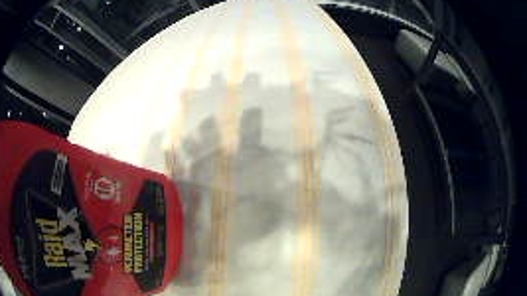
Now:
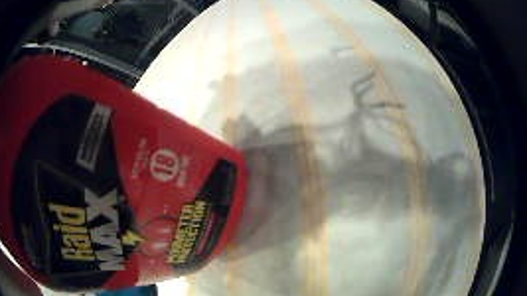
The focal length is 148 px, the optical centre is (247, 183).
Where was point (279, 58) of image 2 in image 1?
[225, 89]
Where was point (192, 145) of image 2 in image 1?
[122, 173]
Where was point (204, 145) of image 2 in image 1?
[131, 172]
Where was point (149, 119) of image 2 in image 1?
[90, 161]
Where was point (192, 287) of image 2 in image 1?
hidden
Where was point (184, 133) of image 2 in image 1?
[116, 167]
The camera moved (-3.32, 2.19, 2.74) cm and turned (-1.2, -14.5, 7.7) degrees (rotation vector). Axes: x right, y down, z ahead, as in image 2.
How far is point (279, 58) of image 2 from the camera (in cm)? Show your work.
Same point in image 1: (225, 89)
Lens distortion: too large to triangulate
Estimated depth ≈ 12.0 cm
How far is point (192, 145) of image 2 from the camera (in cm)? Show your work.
Same point in image 1: (122, 173)
Lens distortion: too large to triangulate
Estimated depth ≈ 6.8 cm
